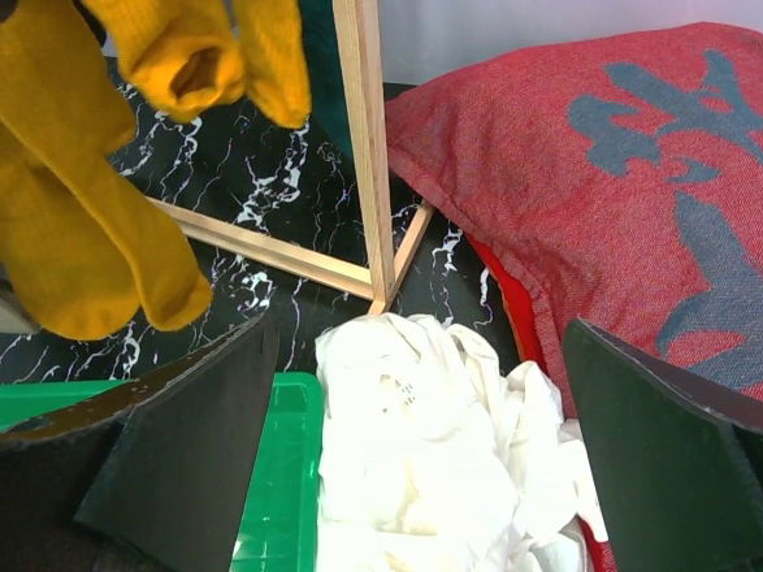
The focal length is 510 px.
The green tray seen at column 278, row 527 on the left side of the tool? Reply YES or NO.
YES
How far must I push the gripper forward so the fingertips line up with the green tray seen at column 278, row 527, in m?
0.016 m
